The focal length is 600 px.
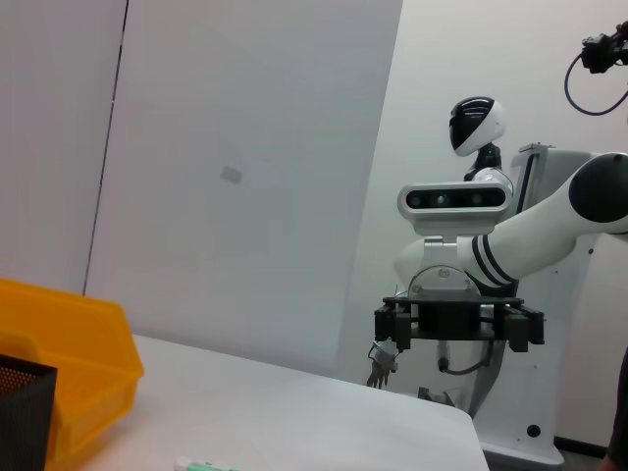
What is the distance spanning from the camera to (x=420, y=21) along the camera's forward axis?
8.587 feet

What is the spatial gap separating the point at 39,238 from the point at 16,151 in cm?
13.2

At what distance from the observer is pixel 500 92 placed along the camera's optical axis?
2.603 m

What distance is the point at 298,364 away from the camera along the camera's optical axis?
0.909m

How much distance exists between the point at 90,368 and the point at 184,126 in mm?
431

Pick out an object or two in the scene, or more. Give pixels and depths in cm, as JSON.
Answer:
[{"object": "trash can", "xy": [69, 364], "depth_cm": 57.8}, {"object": "pen holder", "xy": [20, 413], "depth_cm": 38.6}]

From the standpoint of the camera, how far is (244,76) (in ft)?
2.873

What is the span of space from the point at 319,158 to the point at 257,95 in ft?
0.423

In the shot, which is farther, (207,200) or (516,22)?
(516,22)

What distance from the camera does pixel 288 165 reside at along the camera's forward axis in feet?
2.894

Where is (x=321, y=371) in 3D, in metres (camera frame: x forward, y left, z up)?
(0.907, -0.021, -0.202)

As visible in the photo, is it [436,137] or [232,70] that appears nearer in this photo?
[232,70]

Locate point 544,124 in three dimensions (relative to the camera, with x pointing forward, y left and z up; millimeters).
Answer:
(2598, -1018, 494)

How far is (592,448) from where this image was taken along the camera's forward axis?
2904mm

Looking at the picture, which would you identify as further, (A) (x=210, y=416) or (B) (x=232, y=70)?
(B) (x=232, y=70)

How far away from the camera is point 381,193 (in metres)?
2.674

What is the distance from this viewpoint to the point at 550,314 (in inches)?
78.80

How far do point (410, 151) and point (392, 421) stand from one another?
6.701 ft
